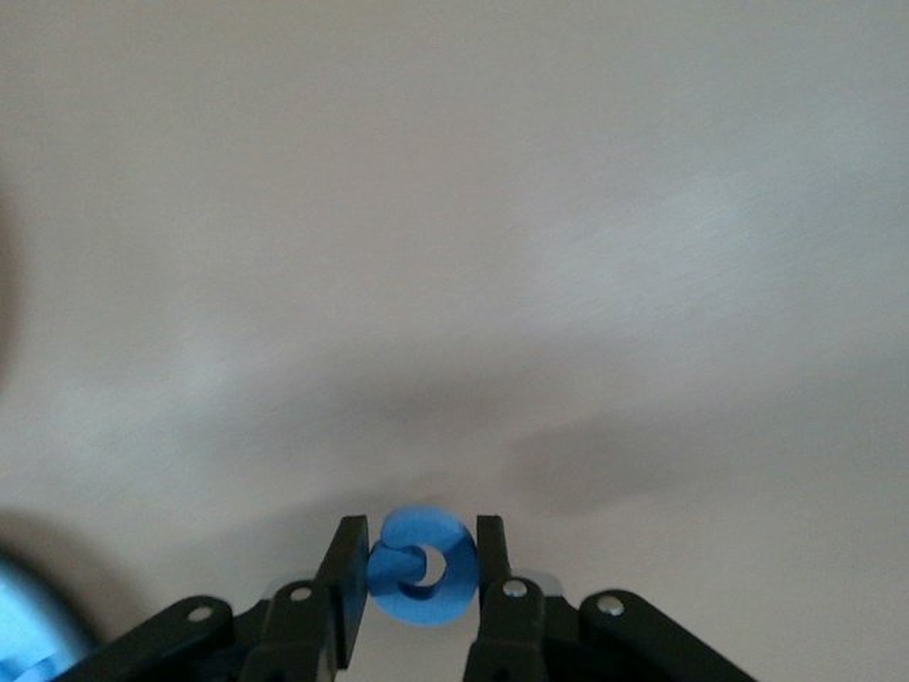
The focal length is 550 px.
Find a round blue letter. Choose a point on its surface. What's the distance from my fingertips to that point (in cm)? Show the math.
Where the fingertips would meet: pixel (421, 543), depth ≈ 16.4 cm
Round blue letter: pixel (422, 567), depth ≈ 14.8 cm
Ahead = object depth - fingertip depth = 14.8 - 16.4 = -1.6 cm
Right of the fingertips ≈ 0.1 cm
Down from the fingertips ≈ 0.1 cm
Distance = √(ahead² + right² + down²) = √((-1.6)² + 0.1² + 0.1²) = 1.6 cm
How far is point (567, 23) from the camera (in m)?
0.207
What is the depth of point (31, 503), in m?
0.248
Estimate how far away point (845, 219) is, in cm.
19.5
